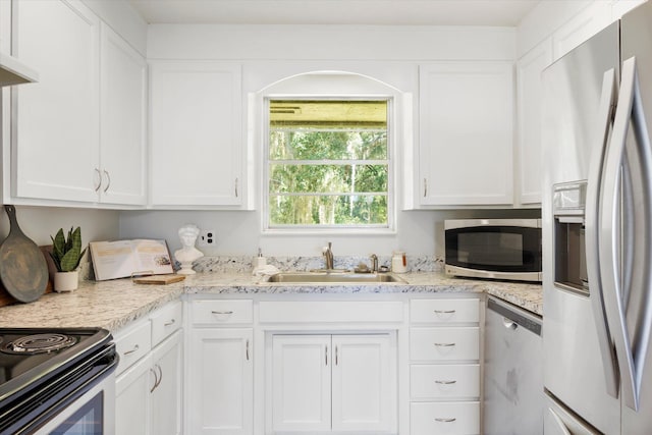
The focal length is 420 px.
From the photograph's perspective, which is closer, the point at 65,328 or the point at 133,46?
the point at 65,328

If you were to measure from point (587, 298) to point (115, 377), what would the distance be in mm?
1484

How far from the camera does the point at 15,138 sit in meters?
1.43

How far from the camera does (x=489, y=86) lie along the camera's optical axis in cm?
254

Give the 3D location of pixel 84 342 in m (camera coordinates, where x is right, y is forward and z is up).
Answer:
(-0.67, 1.15, -0.35)

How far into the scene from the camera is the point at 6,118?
140 centimetres

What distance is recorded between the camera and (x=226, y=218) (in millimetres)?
2805

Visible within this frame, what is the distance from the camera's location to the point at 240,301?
221cm

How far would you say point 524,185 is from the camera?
8.05ft

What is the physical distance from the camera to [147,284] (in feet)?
7.19

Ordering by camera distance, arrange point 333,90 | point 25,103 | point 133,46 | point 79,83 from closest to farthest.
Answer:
1. point 25,103
2. point 79,83
3. point 133,46
4. point 333,90

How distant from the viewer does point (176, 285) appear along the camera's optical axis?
2.16m

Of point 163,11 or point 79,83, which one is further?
point 163,11

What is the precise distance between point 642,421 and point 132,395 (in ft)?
5.38

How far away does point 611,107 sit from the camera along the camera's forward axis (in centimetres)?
96

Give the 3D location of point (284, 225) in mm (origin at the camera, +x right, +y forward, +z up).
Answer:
(-289, 2920, -57)

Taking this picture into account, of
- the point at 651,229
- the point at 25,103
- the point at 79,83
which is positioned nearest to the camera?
the point at 651,229

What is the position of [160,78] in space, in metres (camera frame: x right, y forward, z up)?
(-1.00, 2.52, 0.84)

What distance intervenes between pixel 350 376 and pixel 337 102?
1.81 meters

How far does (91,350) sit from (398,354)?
1.56m

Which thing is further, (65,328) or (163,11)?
(163,11)

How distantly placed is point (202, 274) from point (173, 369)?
0.68 m

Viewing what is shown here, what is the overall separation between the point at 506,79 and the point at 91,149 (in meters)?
2.33
